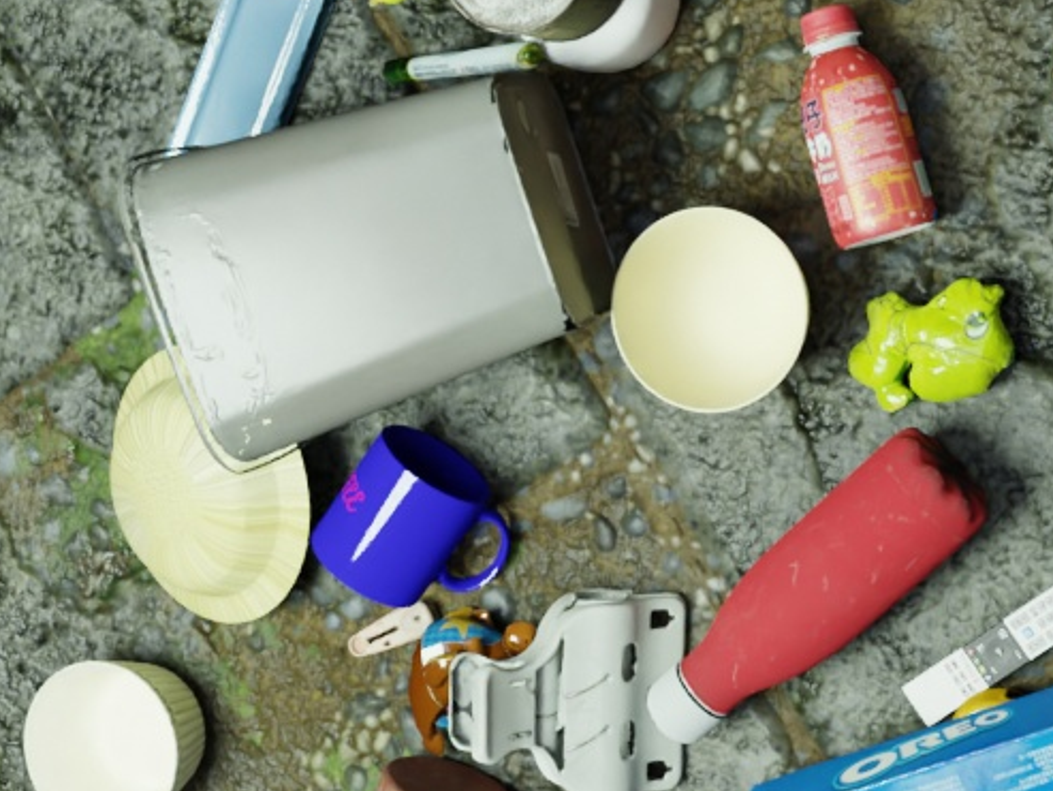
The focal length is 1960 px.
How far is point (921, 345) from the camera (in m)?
1.13
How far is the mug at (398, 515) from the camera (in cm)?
122.9
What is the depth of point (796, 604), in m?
1.12
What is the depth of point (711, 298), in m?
1.12
